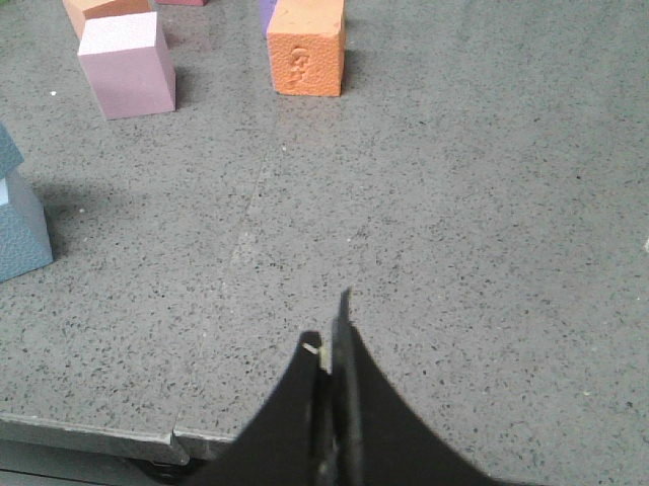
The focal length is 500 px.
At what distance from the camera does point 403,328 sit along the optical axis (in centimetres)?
29.3

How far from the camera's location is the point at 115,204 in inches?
14.61

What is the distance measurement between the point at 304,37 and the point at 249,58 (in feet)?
0.348

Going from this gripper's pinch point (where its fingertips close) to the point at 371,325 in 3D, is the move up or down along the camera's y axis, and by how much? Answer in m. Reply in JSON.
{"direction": "down", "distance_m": 0.024}

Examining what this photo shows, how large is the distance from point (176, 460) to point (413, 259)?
0.597 feet

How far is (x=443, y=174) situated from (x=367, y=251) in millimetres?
95

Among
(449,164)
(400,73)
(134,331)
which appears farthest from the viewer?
(400,73)

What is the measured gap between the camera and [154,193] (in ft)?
1.236

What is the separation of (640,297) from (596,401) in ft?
0.260

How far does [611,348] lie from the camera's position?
281mm

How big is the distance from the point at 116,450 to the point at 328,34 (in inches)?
13.00

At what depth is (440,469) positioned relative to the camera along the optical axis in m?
0.063

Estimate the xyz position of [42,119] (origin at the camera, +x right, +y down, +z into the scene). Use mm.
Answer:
(-246, -98, 444)

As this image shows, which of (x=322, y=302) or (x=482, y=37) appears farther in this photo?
(x=482, y=37)

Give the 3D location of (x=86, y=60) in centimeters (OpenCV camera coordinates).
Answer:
(-18.5, -13.5, 39.7)

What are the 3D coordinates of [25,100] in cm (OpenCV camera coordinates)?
(-27.2, -12.0, 46.4)

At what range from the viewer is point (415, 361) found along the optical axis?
0.280 metres

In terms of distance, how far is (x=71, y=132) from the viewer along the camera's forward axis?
0.430m

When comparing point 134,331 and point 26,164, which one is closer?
point 134,331

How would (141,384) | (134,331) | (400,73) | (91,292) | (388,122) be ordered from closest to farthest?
(141,384) < (134,331) < (91,292) < (388,122) < (400,73)

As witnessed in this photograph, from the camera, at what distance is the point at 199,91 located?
1.522 feet

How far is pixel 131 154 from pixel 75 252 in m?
0.103

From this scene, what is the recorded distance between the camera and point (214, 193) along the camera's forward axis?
1.227ft

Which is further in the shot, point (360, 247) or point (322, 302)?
point (360, 247)

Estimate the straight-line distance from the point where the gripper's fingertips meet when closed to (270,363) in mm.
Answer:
174

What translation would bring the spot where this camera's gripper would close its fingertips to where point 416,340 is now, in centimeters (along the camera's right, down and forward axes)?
(5.2, 3.1, 17.2)

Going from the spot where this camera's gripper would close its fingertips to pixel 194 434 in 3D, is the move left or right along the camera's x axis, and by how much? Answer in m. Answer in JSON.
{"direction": "left", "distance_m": 0.068}
